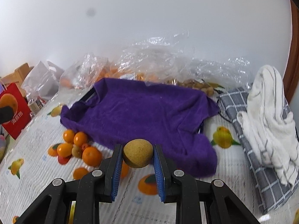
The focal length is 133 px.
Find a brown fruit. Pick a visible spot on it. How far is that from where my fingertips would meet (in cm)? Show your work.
Where the fingertips would meet: at (139, 151), depth ≈ 12.9 cm
Brown fruit: at (137, 153), depth ≈ 10.6 cm
Ahead = object depth − fingertip depth = 10.6 − 12.9 = -2.3 cm
Right of the fingertips ≈ -0.1 cm
Down from the fingertips ≈ -0.4 cm
Straight-line distance = √(ahead² + right² + down²) = √((-2.3)² + (-0.1)² + (-0.4)²) = 2.3 cm
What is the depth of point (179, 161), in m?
0.200
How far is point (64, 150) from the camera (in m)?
0.250
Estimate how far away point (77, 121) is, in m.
0.334
